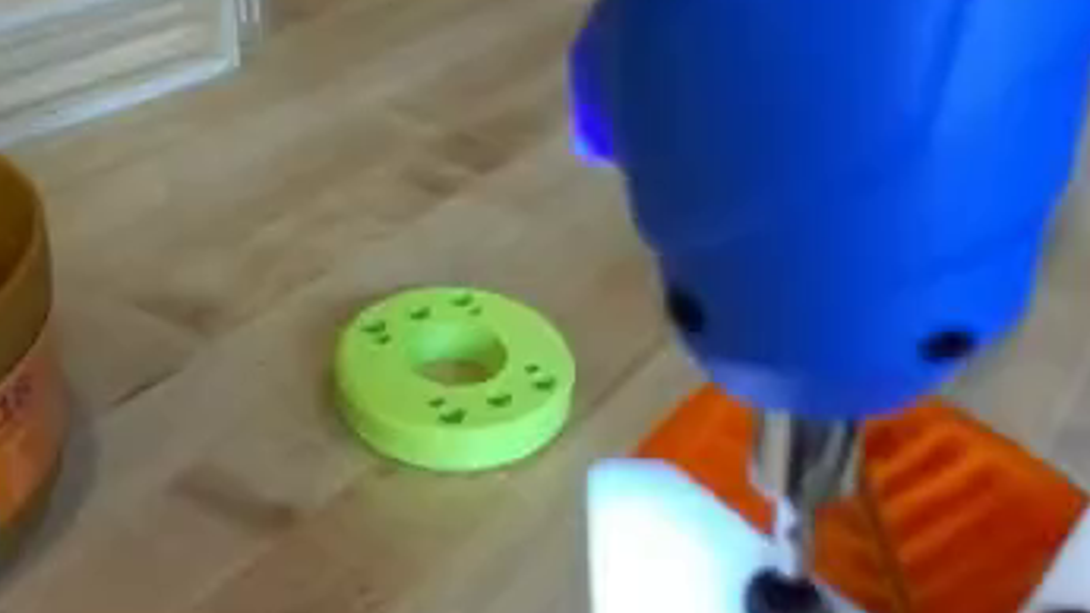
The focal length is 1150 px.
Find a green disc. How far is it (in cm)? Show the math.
Pixel: (450, 355)
Endpoints: (336, 379), (573, 379)
Size in pixels = 573 - 336 = 237 px
Real size ~ 8.5 cm
Depth = focal length * real size / size in pixels = 1150 * 8.5 / 237 = 41.2 cm
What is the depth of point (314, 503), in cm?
38.3
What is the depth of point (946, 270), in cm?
12.7
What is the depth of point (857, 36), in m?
0.113
